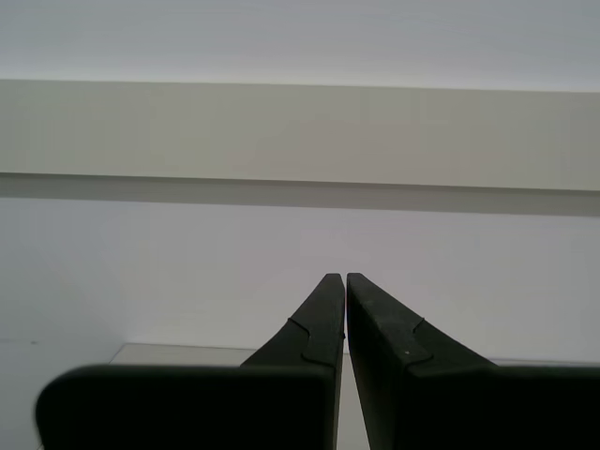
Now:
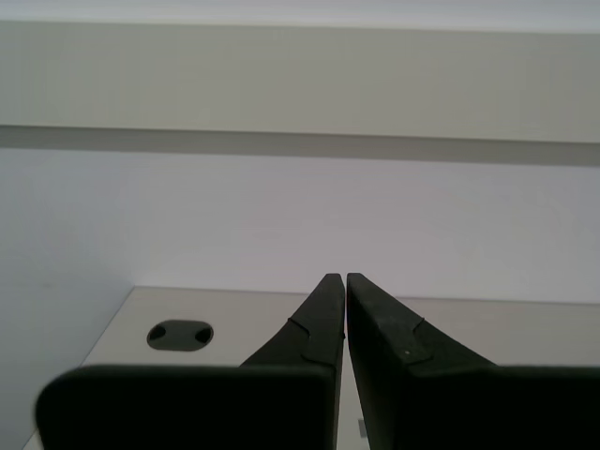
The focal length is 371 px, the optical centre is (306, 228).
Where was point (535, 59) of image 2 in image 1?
[515, 114]
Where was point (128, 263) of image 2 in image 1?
[123, 314]
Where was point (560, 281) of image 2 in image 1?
[567, 337]
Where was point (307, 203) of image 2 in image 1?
[306, 252]
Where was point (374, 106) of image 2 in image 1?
[370, 155]
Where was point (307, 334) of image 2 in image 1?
on the gripper
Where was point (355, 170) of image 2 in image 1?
[354, 218]
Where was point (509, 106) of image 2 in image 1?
[496, 156]
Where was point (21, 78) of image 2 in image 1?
[45, 127]
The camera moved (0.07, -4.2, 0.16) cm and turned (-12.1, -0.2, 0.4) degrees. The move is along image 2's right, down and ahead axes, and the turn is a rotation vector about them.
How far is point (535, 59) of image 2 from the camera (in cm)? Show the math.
In image 1: (515, 114)
Lens distortion: small
With the camera's turn undone = (515, 114) rotated by (12.1, 0.2, -0.4) degrees = (536, 19)
Disparity in y = 19 - 59 = -40 px
Pixels from centre = 19 - 228 = -209 px
Depth = (focal length · move down - pixels from centre · move ahead) / disparity = (371 · (-4.2) - (-209) · 0.16) / (-40) = (-1558.2 - (-33.44)) / (-40) = -1524.76 / (-40) = 38.1 cm
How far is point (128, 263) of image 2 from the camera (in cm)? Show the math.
In image 1: (123, 314)
Lens distortion: small
With the camera's turn undone = (123, 314) rotated by (12.1, 0.2, -0.4) degrees = (130, 235)
Disparity in y = 235 - 263 = -28 px
Pixels from centre = 235 - 228 = 7 px
Depth = (focal length · move down - pixels from centre · move ahead) / disparity = (371 · (-4.2) - 7 · 0.16) / (-28) = (-1558.2 - 1.12) / (-28) = -1559.32 / (-28) = 55.7 cm
